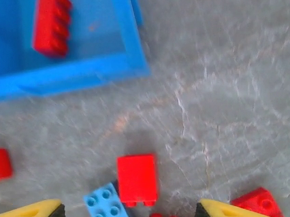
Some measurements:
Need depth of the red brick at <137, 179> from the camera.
about 225 mm
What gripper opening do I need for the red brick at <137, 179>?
about 34 mm
